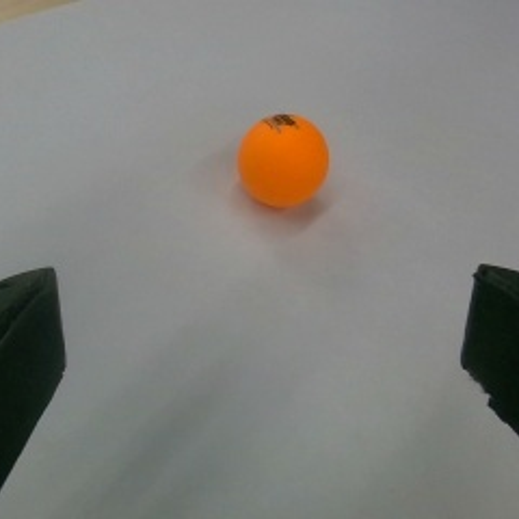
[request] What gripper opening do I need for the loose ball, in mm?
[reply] 37 millimetres.
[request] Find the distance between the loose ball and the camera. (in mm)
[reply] 192 millimetres.
